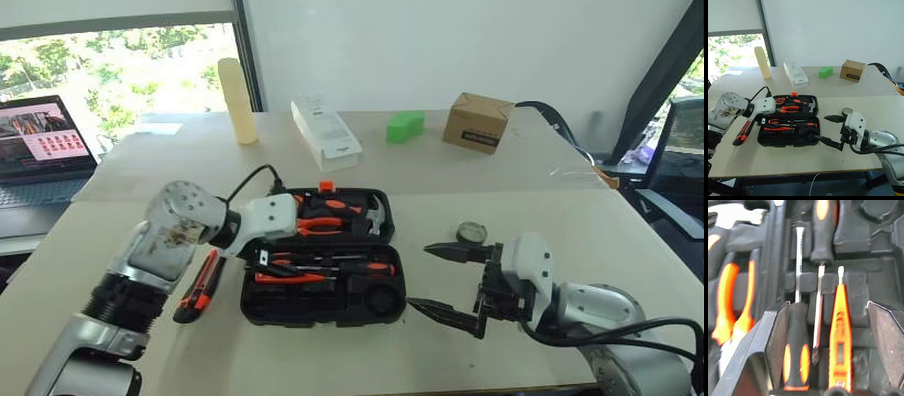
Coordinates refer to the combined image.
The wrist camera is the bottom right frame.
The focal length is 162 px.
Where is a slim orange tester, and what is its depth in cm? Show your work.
Position in the image: (839, 338)
Edges: (830, 329), (851, 329)
Span in pixels = 851 - 830 = 21 px
Physical span ≈ 1.8 cm
Distance from the camera = focal length · physical span / span in pixels = 162 · 1.8 / 21 = 13.9 cm
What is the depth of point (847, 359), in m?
0.14
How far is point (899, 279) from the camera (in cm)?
15.2
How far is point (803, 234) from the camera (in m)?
0.18
